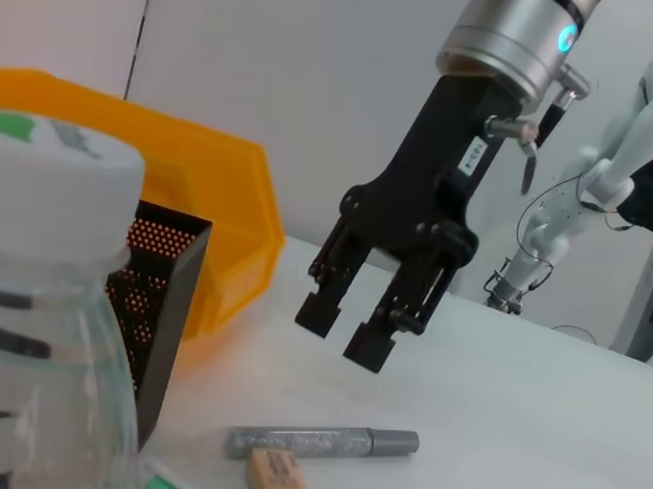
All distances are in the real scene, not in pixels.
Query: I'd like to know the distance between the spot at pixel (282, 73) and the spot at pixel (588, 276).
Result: 181.2 cm
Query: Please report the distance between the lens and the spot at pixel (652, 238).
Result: 232.5 cm
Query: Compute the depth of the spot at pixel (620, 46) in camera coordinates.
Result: 231.1 cm
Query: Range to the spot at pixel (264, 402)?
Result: 45.7 cm
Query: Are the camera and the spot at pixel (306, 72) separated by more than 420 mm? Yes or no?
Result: yes
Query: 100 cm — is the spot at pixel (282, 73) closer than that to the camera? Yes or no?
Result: yes
